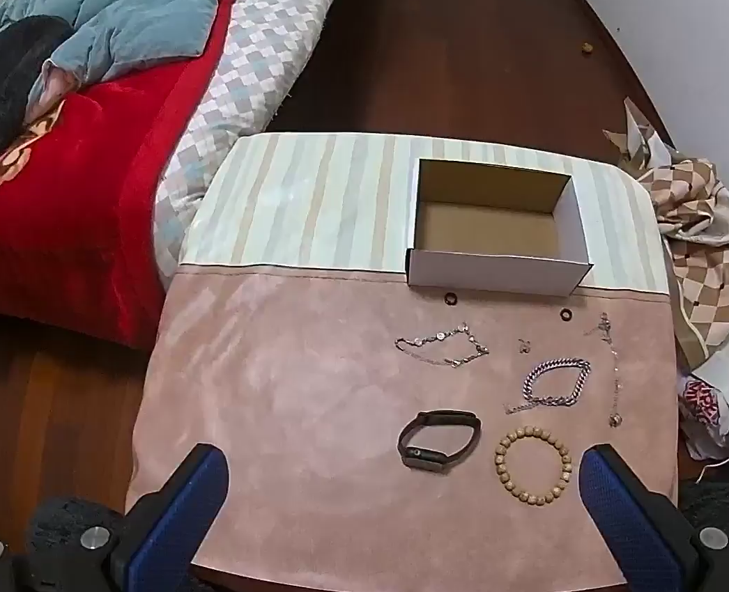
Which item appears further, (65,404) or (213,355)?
(65,404)

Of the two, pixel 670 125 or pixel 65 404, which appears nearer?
pixel 65 404

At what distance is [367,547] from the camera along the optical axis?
0.329m

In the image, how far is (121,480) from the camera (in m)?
0.773

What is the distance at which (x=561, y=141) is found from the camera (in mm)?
1160

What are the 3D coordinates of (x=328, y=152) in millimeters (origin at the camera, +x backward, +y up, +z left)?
(-544, 190, 49)

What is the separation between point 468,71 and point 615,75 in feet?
2.119

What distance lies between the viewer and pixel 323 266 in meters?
0.462

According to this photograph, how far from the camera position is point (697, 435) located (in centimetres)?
65.3

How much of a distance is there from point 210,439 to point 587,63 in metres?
1.809

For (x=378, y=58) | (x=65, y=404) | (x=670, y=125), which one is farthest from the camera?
(x=378, y=58)

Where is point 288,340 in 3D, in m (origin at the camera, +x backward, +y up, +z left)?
(-0.425, -0.045, 0.077)

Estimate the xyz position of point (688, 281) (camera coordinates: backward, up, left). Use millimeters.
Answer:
(-699, 42, -664)

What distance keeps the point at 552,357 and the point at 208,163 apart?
0.493 metres

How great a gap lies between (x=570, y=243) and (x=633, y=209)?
5.81 inches

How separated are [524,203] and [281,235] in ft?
0.935

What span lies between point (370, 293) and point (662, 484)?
0.371m

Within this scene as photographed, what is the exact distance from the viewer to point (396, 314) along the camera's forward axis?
1.417 feet

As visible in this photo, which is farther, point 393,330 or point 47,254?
point 47,254

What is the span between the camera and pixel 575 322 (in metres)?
0.415

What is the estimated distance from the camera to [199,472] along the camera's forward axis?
0.093 meters

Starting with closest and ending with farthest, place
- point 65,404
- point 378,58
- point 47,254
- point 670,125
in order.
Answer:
point 47,254
point 65,404
point 670,125
point 378,58

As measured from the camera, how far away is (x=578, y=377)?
38.7 cm
